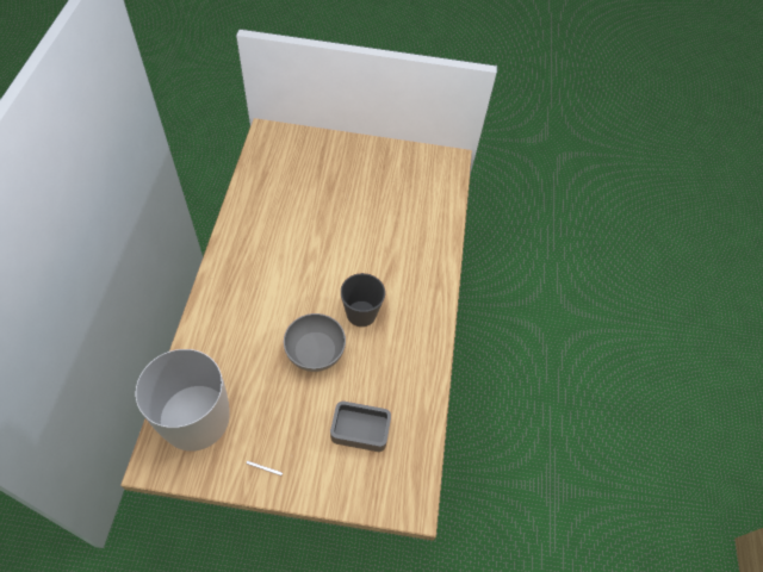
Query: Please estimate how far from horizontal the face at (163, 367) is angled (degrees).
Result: 89 deg.
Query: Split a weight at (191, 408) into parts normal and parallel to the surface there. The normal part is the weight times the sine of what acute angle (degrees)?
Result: 90 deg.
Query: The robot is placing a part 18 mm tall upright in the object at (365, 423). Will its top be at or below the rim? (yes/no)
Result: Yes.
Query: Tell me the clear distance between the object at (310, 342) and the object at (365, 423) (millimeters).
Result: 65 mm.
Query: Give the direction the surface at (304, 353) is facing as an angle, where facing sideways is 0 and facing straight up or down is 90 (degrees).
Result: 90 deg.
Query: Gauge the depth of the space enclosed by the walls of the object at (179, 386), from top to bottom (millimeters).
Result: 129 mm.
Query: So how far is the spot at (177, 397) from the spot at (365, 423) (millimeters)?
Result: 332 mm.
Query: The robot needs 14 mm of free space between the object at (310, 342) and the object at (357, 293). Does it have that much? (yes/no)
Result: Yes.
